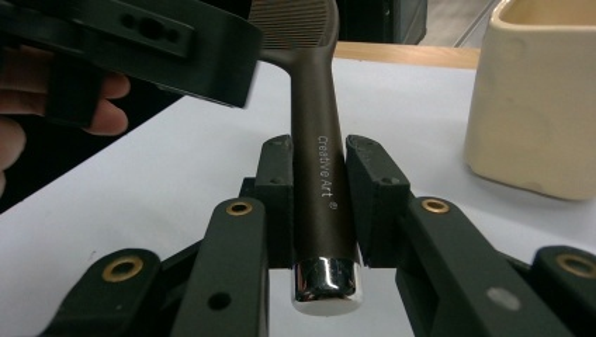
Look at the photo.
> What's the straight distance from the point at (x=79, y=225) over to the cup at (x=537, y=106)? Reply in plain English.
I'd say 36.2 cm.
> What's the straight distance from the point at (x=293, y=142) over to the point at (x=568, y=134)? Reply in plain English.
I'd say 15.8 cm.
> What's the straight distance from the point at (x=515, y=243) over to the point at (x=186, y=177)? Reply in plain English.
I'd say 26.9 cm.
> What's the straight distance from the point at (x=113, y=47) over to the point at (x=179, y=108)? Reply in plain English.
I'd say 37.2 cm.
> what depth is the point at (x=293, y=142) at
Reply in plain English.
Somewhere near 9.6 cm.
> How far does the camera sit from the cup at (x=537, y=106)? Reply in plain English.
Around 16.0 cm.
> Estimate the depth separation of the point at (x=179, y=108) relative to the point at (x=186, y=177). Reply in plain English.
Roughly 12.3 cm.
